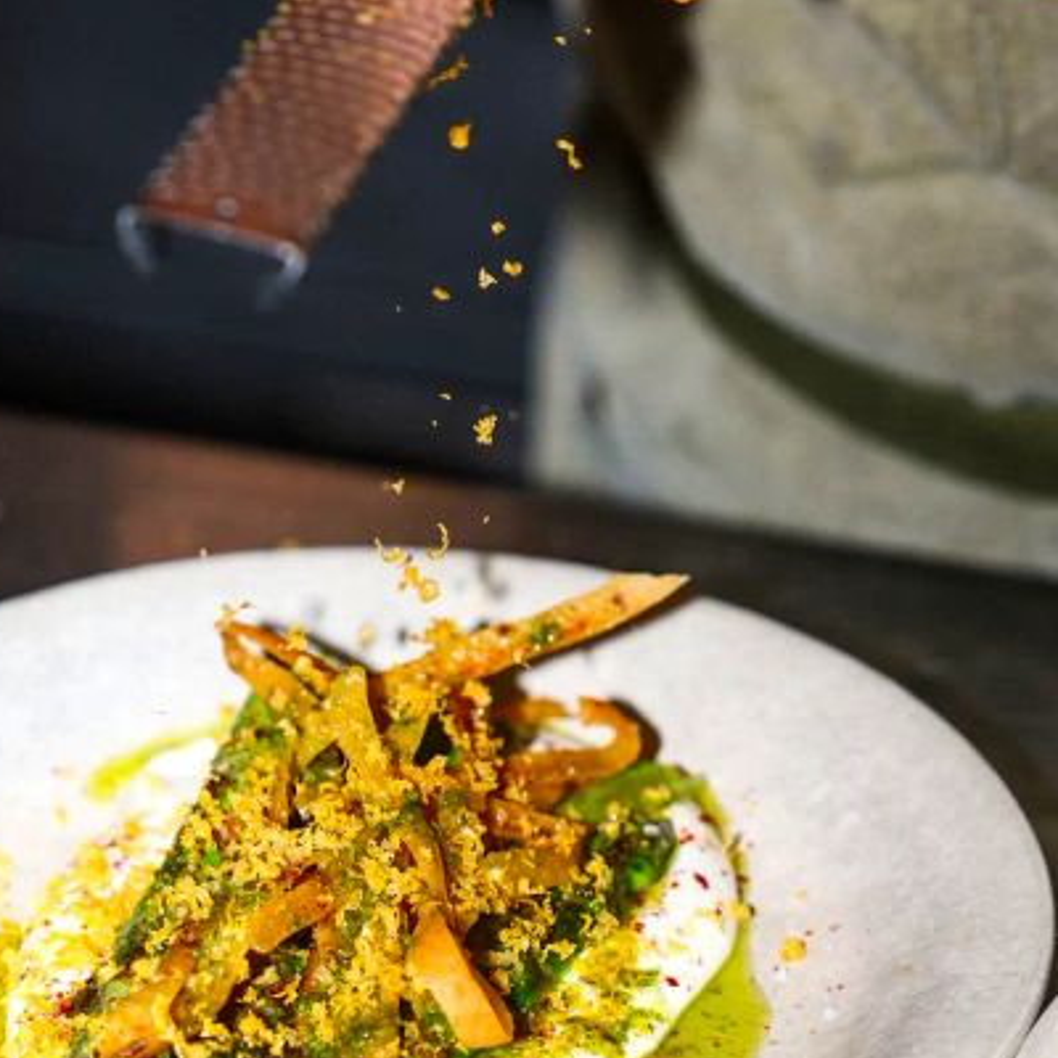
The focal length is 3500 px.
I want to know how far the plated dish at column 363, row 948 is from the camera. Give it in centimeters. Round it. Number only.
68

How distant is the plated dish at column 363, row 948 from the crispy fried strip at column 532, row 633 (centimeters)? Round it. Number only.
11

